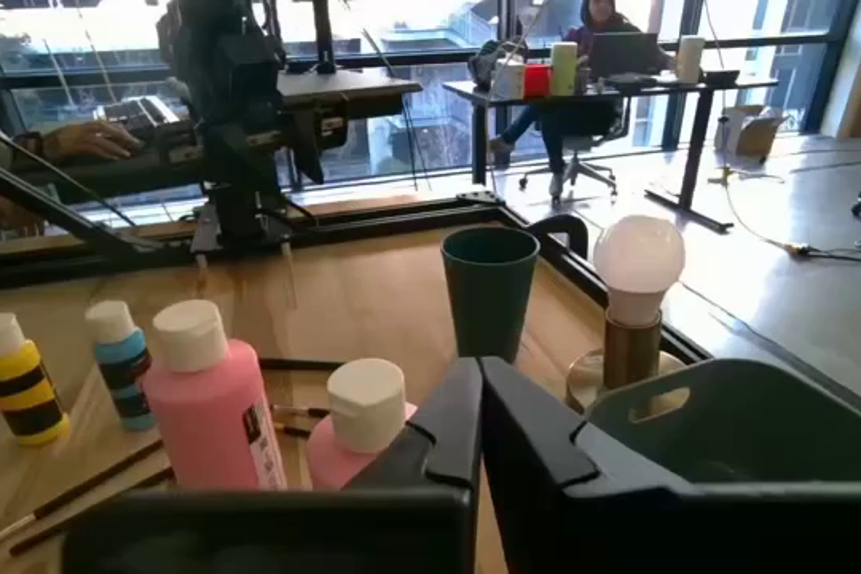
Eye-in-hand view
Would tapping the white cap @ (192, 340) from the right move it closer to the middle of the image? No.
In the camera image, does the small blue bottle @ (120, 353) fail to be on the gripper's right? Yes.
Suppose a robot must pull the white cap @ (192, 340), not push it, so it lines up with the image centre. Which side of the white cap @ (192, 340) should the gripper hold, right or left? Right.
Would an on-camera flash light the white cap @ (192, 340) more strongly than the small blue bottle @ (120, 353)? Yes.
